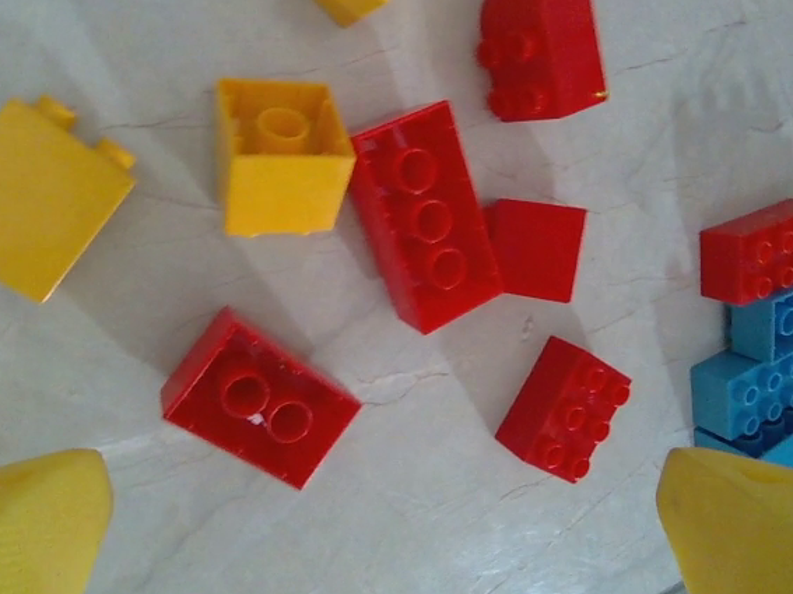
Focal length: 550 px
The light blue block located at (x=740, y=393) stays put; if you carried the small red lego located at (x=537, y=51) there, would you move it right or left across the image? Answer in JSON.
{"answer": "right"}
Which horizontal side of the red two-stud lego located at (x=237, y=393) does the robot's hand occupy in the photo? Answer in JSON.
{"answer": "right"}
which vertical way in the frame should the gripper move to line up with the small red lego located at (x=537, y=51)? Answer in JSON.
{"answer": "up"}
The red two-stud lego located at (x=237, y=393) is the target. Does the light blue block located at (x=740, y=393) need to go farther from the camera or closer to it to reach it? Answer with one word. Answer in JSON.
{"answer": "closer"}
